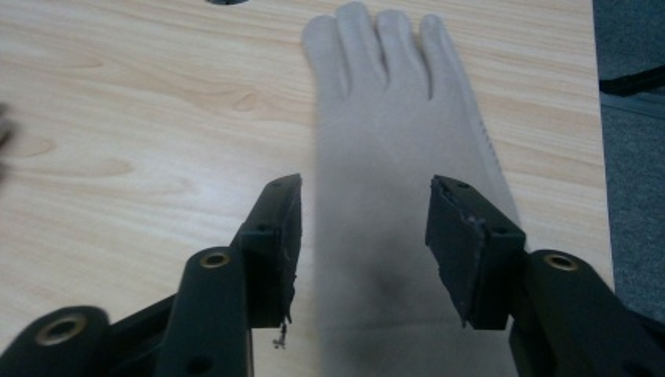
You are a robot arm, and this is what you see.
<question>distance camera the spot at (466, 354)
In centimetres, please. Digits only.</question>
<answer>9.9</answer>
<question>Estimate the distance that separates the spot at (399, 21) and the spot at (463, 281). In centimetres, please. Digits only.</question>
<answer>18.3</answer>
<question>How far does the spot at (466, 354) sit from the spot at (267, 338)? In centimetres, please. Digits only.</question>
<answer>7.2</answer>
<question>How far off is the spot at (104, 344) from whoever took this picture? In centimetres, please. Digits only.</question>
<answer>5.4</answer>
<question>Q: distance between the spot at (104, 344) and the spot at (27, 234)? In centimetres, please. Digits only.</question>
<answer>14.7</answer>
